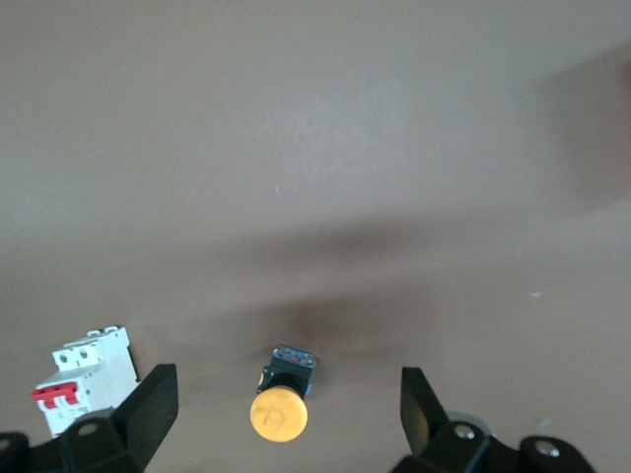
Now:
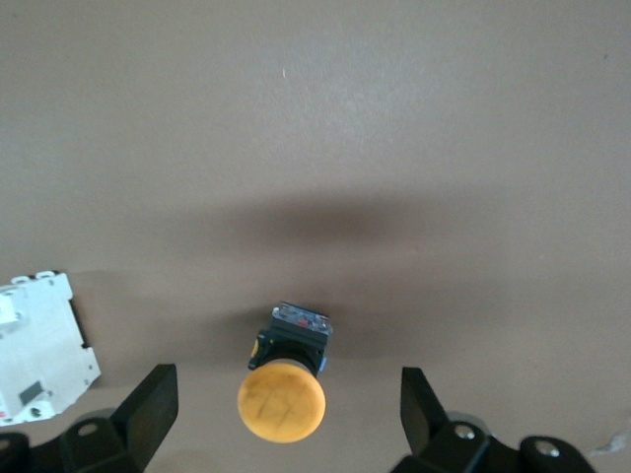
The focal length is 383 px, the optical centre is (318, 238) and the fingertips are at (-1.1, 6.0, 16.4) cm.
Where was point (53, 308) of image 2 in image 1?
[118, 354]
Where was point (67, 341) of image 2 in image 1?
[127, 377]
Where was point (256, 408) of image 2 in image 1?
[262, 418]
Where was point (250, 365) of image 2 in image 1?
[258, 390]
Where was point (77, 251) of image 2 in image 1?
[131, 310]
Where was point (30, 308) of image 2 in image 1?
[105, 354]
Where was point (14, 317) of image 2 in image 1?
[96, 361]
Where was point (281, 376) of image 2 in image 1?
[277, 396]
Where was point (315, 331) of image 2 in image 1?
[303, 366]
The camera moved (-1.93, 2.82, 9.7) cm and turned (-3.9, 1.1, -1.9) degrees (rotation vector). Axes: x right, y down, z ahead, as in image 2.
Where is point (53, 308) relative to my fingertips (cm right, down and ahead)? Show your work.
In image 1: (118, 354)
Lens distortion: small
Corrected for the turn = (118, 354) rotated by (3.9, -1.1, 1.9) degrees = (109, 320)
Disparity in x = 109 − 53 = 56 px
Pixels from centre = 109 − 318 = -209 px
Depth = (focal length × move right − pixels from centre × move ahead) / disparity = (383 × (-1.93) − (-209) × 9.7) / 56 = (-739.19 − (-2027.3)) / 56 = 1288.11 / 56 = 23.0 cm
Right of the camera ≈ -16.1 cm
Down from the camera ≈ 4.3 cm
From the fingertips = (right, down, depth) − fingertips = (-16.1, 4.3, 23.0) − (-1.1, 6.0, 16.4) = (-15.0, -1.7, 6.6) cm
Between the fingers? no
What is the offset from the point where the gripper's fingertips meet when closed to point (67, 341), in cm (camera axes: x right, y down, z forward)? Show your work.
In image 1: (127, 377)
Lens distortion: small
Corrected for the turn = (127, 377) rotated by (3.9, -1.1, 1.9) degrees = (118, 343)
Disparity in x = 118 − 67 = 51 px
Pixels from centre = 118 − 318 = -200 px
Depth = (focal length × move right − pixels from centre × move ahead) / disparity = (383 × (-1.93) − (-200) × 9.7) / 51 = (-739.19 − (-1940)) / 51 = 1200.81 / 51 = 23.5 cm
Right of the camera ≈ -15.6 cm
Down from the camera ≈ 6.4 cm
From the fingertips = (right, down, depth) − fingertips = (-15.6, 6.4, 23.5) − (-1.1, 6.0, 16.4) = (-14.5, 0.4, 7.1) cm
Between the fingers? no
